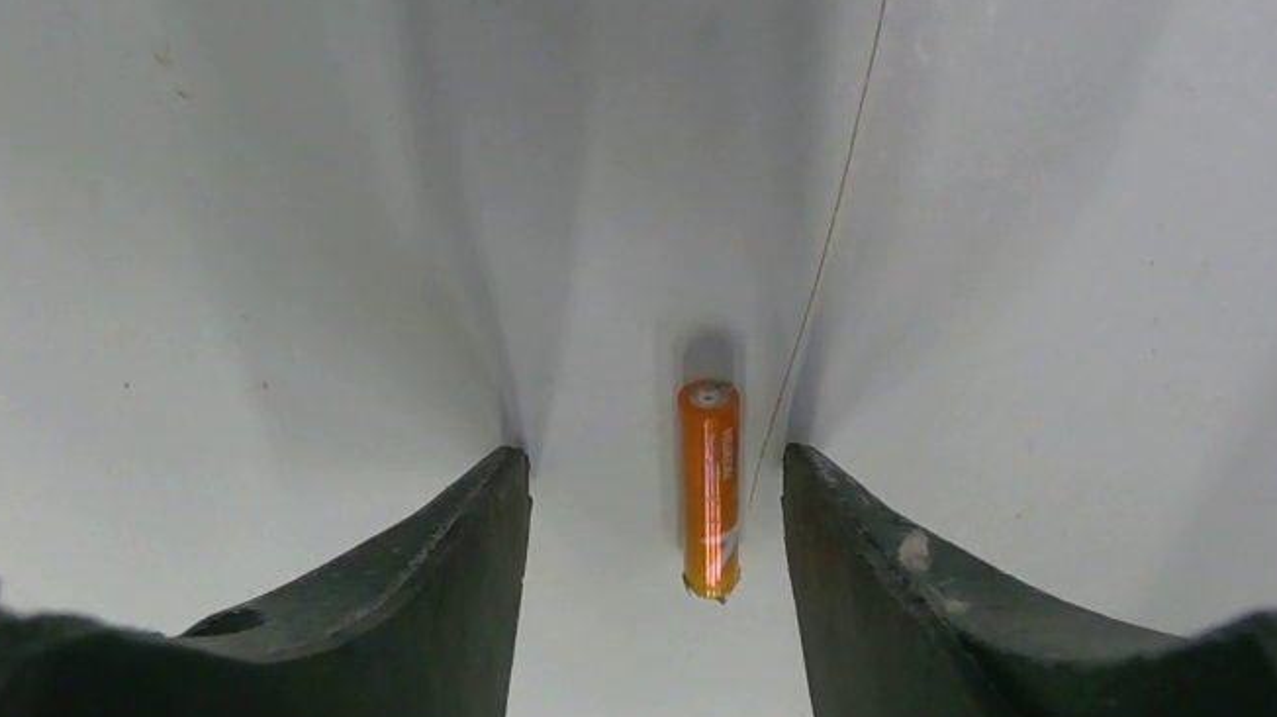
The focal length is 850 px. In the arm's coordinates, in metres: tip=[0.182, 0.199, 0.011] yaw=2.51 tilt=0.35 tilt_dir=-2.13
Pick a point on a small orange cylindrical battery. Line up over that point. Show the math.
Small orange cylindrical battery: at (708, 482)
Spot straight below the gripper: (656, 453)
Error right in the picture ≈ 0.010 m
Error up in the picture ≈ -0.003 m
Picture right, in the arm's axes = (cos(yaw), sin(yaw)) = (cos(2.51), sin(2.51)) = (-0.807, 0.590)
Picture up, in the arm's axes = (-sin(yaw), cos(yaw)) = (-0.590, -0.807)
Move = error right · picture right + error up · picture up = 0.010 · (-0.807, 0.590) + (-0.003) · (-0.590, -0.807) = (-0.006, 0.008) m
Goal = tip + move = (0.182, 0.199) + (-0.006, 0.008) = (0.176, 0.207) m
Distance to move = √((-0.006)² + 0.008²) = 0.010 m
Lined up before the move (within 0.02 m)? 0.010 < 0.02, so yes
